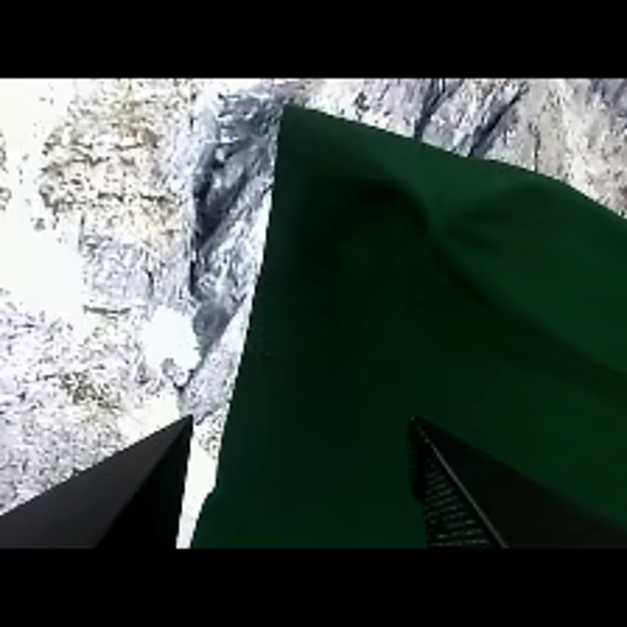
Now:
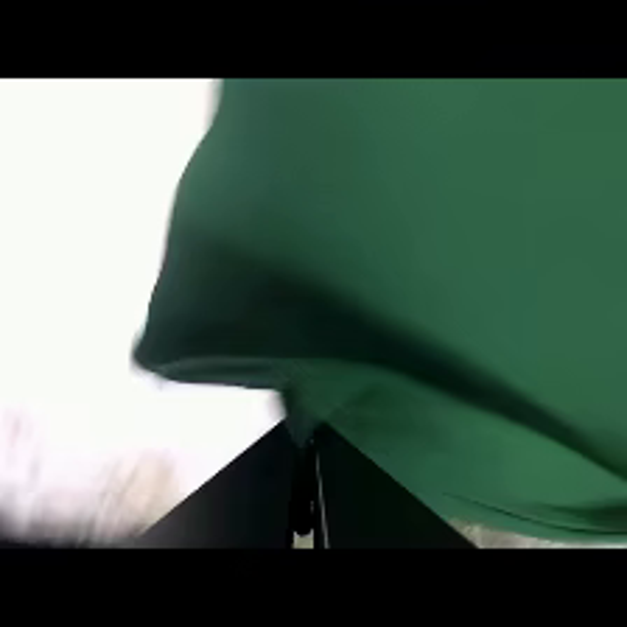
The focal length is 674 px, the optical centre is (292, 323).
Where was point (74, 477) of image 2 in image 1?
out of view
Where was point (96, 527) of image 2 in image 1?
out of view
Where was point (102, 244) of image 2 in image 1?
[185, 501]
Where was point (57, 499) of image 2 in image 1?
out of view
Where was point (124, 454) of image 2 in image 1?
out of view
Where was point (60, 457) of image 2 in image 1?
out of view
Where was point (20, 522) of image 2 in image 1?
out of view
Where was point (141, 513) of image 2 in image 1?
out of view
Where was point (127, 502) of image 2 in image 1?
out of view
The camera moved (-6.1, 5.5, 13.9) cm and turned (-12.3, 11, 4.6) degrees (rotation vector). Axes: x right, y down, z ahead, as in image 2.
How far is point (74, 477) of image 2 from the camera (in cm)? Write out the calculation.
Match in image 1: out of view, so can't triangulate
Estimated depth ≈ 27.7 cm
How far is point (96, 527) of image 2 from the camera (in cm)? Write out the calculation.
Match in image 1: out of view, so can't triangulate
Estimated depth ≈ 29.0 cm
